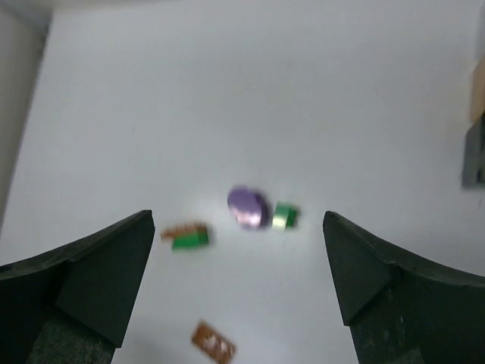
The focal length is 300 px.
Question: Tool tip moves 30 cm along its heading. Still short of the purple brick at pixel <249, 207> afterwards?
Answer: no

Question: What's the left-right separation from the fingertips to the purple brick at pixel <249, 207>? Measure in centimeters.
Answer: right by 0.4 cm

